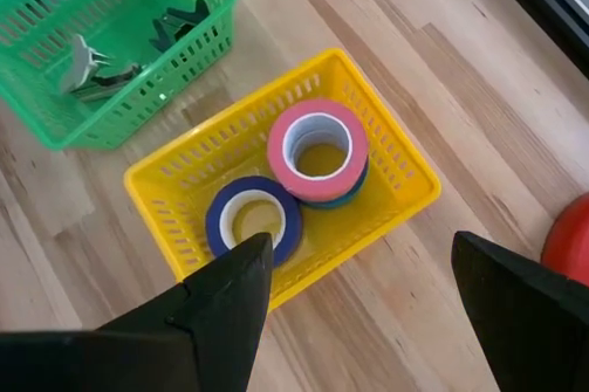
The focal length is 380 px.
From the tips of the fingers, how far forward along the approach axis is the green bin at 100,5? A rough figure will do.

222 millimeters.

The pink tape roll, left or right of the fingertips, and how much? A rough figure will do.

Left 18 millimeters.

How far back from the lens is the yellow bin at 176,179? A rough figure will do.

247 millimeters.

How far forward is the pink tape roll, measured from the fingertips along where the gripper points? A rough figure will do.

140 millimeters.

Distance and direction, both horizontal and vertical, from the gripper's aim to the green bin at 100,5? A rough figure will do.

Left 189 millimeters, up 83 millimeters.

Is the yellow bin at 176,179 right of the gripper or left of it?

Left.

